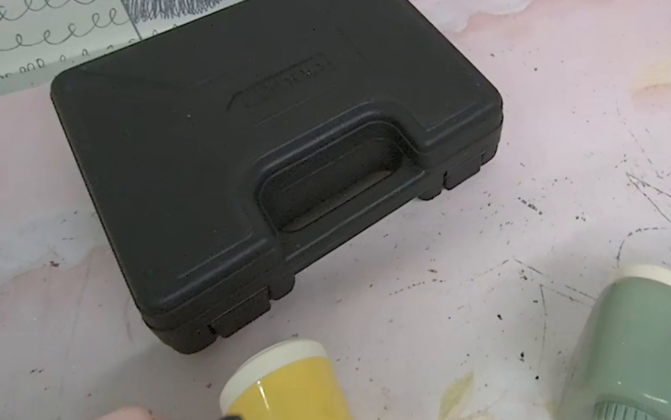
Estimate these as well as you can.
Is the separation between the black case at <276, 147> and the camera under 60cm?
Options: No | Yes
Yes
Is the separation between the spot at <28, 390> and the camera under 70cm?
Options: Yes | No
Yes
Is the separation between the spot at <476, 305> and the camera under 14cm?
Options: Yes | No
No
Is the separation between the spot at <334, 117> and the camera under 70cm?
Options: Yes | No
Yes
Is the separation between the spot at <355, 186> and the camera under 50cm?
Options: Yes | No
Yes
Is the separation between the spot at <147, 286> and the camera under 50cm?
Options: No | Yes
Yes
